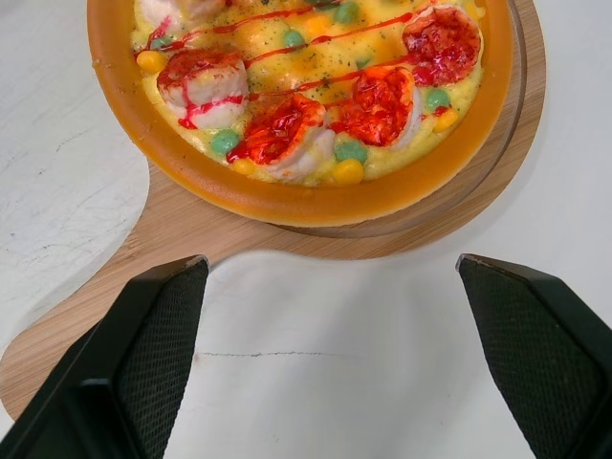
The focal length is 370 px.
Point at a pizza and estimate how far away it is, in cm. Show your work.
Pixel: (309, 93)
Opposite edges: (145, 93), (476, 93)
Size in the image = 476 − 145 = 331 px
Real size ≈ 13.0 cm
Distance from the camera = focal length × real size / size in the image = 370 × 13.0 / 331 = 14.5 cm
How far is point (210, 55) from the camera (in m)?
0.135
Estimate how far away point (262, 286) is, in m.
0.156
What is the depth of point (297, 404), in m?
0.153
